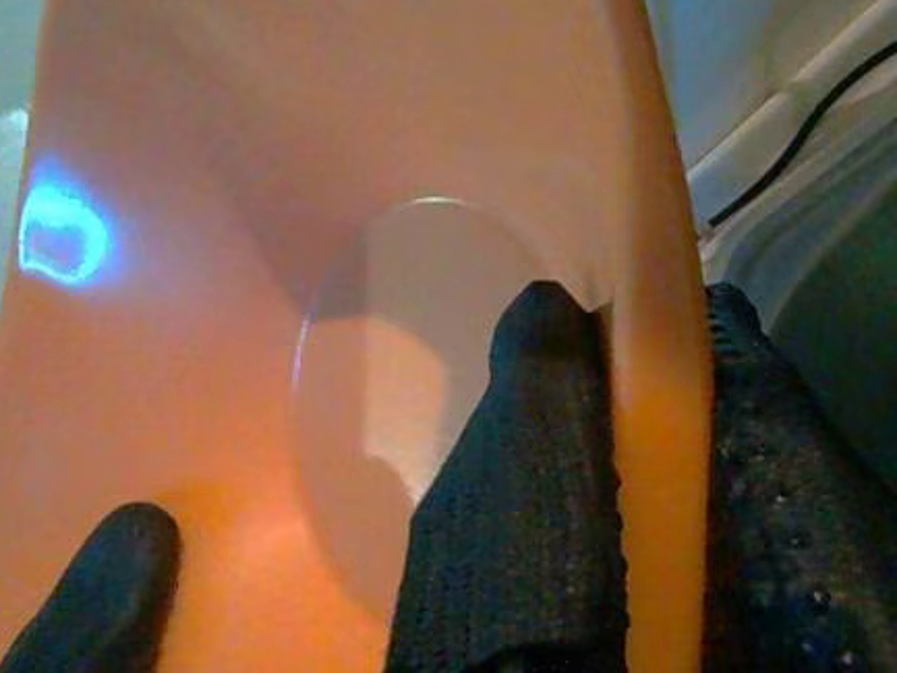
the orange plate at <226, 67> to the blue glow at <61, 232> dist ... 6.5 centimeters
